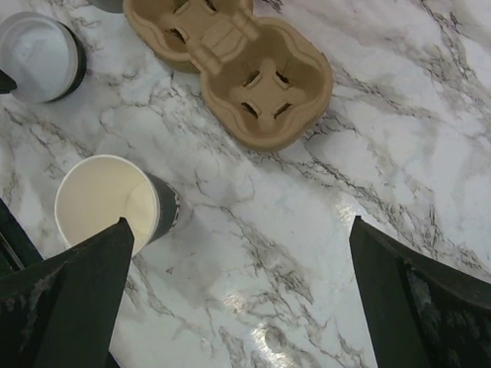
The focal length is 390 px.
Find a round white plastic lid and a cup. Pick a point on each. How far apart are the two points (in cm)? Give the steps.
Round white plastic lid: at (34, 49), depth ~ 42.0 cm
Cup: at (105, 188), depth ~ 38.0 cm
Offset in the image plane ~ 17.8 cm
Depth offset = 42.0 - 38.0 = 4.0 cm
Straight-line distance = sqrt(offset in the image plane**2 + depth offset**2) = sqrt(17.8**2 + 4.0**2) = 18.2 cm
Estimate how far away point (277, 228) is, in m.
0.405
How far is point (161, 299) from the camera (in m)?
0.414
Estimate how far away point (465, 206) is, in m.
0.384
